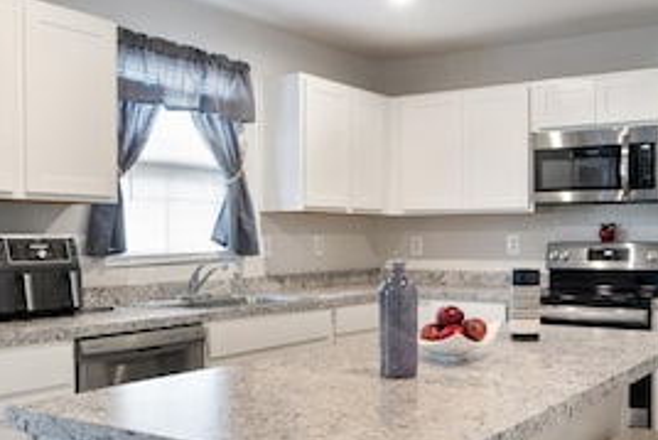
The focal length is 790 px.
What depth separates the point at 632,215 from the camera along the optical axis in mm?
4577

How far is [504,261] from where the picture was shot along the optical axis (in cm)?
514

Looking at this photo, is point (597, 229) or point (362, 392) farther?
point (597, 229)

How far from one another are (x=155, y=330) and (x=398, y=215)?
8.17 feet

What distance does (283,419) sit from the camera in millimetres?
1397

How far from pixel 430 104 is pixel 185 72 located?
1.65 meters

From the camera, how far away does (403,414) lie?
1420mm

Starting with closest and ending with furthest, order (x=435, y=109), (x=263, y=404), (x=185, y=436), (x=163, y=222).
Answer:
(x=185, y=436)
(x=263, y=404)
(x=163, y=222)
(x=435, y=109)

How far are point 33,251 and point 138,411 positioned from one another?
193 centimetres

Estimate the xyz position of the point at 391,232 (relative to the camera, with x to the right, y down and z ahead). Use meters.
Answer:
(0.46, 0.09, 5.65)

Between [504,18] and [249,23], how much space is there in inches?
57.1

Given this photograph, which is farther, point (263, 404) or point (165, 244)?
point (165, 244)

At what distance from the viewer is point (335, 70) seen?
5304 millimetres

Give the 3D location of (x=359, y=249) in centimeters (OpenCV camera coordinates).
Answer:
(23, 21, 549)

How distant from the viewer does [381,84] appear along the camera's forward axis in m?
5.69

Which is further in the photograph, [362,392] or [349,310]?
[349,310]

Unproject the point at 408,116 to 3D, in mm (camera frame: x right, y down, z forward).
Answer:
(535, -671, 5177)

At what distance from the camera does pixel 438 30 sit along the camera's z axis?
4.77 meters

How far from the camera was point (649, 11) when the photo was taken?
4240 mm

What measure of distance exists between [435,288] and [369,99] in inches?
49.8

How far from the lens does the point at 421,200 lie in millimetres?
5111

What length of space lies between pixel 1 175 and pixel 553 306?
9.21ft

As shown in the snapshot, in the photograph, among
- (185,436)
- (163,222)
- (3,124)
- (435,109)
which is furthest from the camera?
(435,109)
